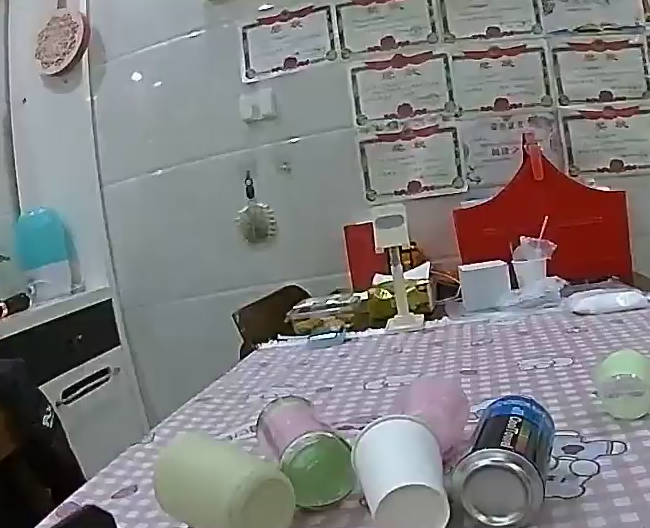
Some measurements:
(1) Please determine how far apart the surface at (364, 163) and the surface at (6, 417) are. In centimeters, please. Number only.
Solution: 111.6
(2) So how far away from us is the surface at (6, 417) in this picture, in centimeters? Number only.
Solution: 121.5
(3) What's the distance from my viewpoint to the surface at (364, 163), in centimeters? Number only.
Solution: 169.3
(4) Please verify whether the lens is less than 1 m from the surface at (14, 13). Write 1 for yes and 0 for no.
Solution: 0
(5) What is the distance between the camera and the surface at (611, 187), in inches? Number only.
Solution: 60.4
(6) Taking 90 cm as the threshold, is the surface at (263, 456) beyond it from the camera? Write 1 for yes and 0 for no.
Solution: 0
